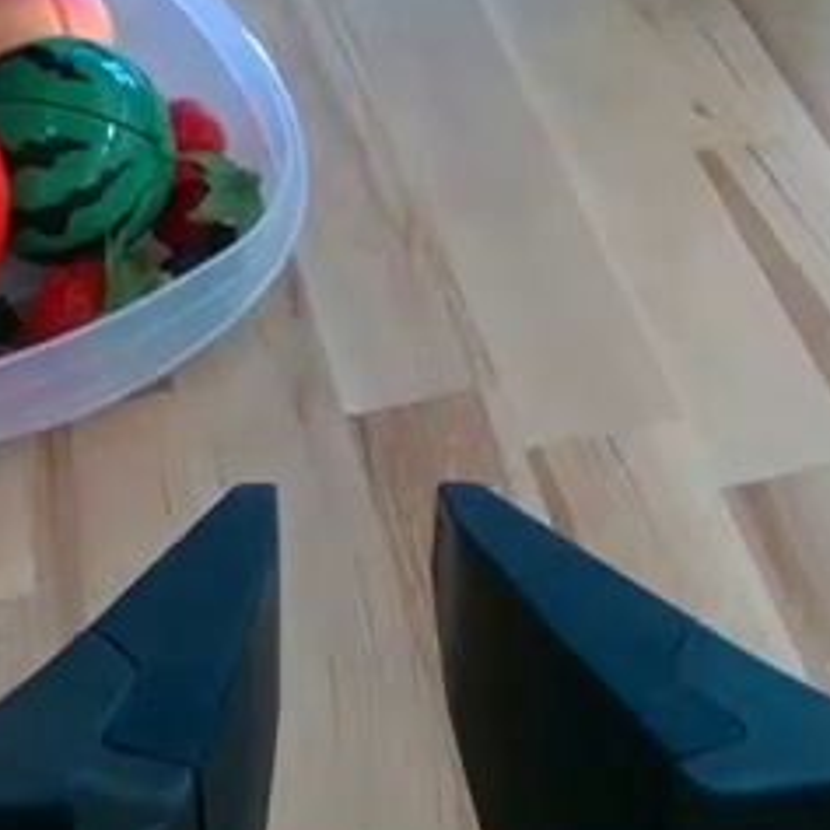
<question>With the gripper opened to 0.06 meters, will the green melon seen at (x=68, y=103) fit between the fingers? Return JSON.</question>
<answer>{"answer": true}</answer>
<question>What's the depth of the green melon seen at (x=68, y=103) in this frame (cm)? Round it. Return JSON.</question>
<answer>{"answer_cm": 29}</answer>
